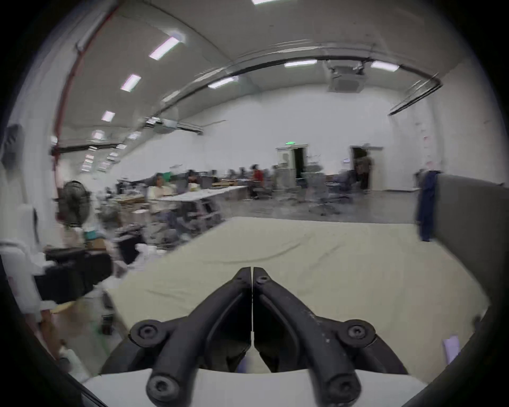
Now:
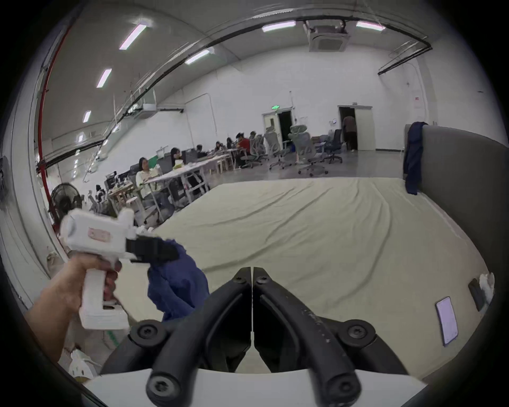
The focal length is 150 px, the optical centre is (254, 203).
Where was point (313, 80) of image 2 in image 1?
[329, 119]
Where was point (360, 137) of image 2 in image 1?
[371, 178]
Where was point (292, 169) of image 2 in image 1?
[303, 207]
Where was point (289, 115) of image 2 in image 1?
[302, 151]
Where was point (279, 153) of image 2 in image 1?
[291, 189]
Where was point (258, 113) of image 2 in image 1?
[273, 147]
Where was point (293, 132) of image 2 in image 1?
[308, 171]
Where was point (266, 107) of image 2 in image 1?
[282, 142]
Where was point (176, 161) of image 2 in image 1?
[192, 184]
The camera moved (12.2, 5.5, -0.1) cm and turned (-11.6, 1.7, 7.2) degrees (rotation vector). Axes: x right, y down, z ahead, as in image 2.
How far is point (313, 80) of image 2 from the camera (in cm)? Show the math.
Same point in image 1: (329, 119)
Lens distortion: too large to triangulate
Depth by eye ≈ 482.2 cm
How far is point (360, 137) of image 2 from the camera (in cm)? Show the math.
Same point in image 1: (371, 178)
Lens distortion: too large to triangulate
Depth by eye ≈ 532.1 cm
